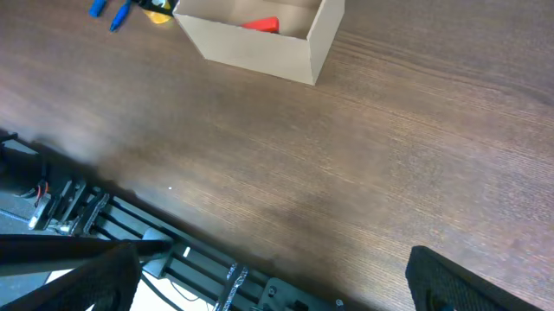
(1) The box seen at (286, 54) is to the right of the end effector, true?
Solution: yes
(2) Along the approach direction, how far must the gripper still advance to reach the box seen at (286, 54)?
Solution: It's 12.6 in.
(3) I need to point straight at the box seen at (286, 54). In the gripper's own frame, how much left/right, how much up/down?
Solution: You'd move 0.5 in right and 1.5 in up.
